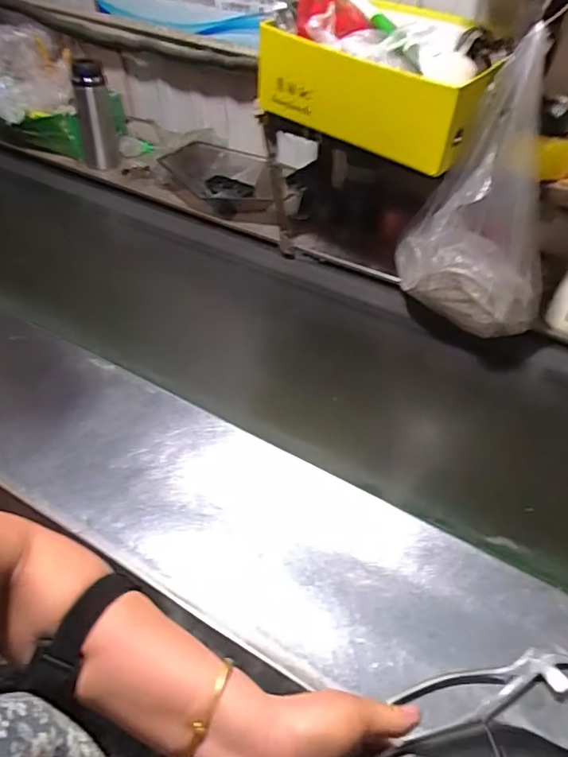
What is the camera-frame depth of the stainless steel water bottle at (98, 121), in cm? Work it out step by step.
Edges: (86, 58), (105, 170)
Real span across the view ≈ 25.6 cm
Apparent span = sqrt((105 - 86)^2 + (170 - 58)^2) = 114 px
Focal length ≈ 540 px
Distance = focal length * real span / apparent span = 540 * 25.6 / 114 = 121.3 cm
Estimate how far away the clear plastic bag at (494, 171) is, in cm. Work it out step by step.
Edges: (533, 25), (525, 332)
Real span across the view ≈ 43.8 cm
Apparent span = sqrt((533 - 525)^2 + (332 - 25)^2) = 307 px
Distance = focal length * real span / apparent span = 540 * 43.8 / 307 = 77.0 cm
